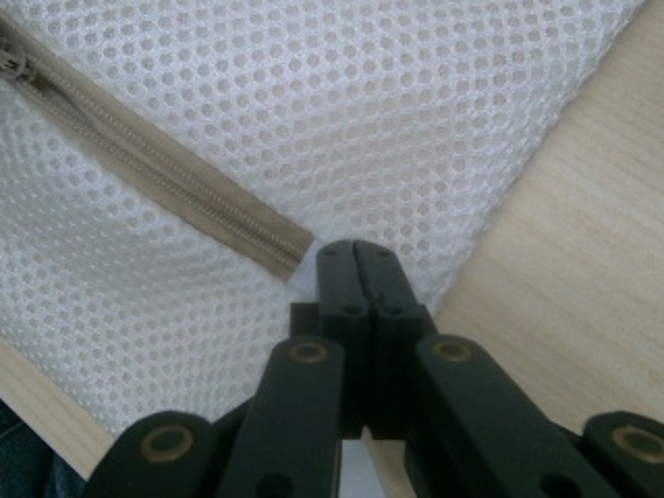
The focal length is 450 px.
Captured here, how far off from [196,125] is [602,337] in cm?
10.9

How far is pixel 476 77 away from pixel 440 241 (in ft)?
0.13

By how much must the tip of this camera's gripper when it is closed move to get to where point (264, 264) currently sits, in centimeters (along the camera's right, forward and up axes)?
(-2.0, 0.0, 0.3)

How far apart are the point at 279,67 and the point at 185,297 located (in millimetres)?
63

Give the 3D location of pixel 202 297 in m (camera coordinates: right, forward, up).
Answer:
(-0.034, 0.116, -0.013)

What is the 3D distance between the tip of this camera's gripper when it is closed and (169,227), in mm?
46

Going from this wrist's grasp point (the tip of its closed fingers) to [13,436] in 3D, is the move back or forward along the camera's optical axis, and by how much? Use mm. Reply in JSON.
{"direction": "forward", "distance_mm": 92}

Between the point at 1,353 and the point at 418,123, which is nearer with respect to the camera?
the point at 418,123

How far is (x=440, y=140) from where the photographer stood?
0.351 feet

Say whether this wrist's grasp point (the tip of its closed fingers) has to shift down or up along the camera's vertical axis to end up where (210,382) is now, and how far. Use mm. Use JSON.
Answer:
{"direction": "down", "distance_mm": 25}

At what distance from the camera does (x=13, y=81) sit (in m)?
0.12

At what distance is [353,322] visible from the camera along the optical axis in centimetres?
7.1

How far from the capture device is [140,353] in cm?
11.7

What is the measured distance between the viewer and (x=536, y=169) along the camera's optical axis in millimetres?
107

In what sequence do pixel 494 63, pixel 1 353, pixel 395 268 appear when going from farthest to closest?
1. pixel 1 353
2. pixel 494 63
3. pixel 395 268

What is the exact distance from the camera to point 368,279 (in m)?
0.08

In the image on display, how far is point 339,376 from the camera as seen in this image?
61 mm

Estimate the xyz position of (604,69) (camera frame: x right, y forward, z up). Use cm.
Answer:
(6.2, 10.5, 4.1)

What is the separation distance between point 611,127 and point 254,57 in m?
0.09

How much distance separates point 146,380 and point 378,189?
77mm

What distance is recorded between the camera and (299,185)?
111mm

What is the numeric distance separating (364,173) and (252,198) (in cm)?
2.8

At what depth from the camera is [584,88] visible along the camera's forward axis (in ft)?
0.35

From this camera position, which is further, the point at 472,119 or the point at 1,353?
the point at 1,353

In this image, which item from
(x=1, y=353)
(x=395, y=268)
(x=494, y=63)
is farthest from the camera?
(x=1, y=353)

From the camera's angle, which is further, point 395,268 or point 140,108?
point 140,108

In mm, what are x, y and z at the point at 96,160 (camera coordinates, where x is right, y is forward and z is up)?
(-61, 114, 23)
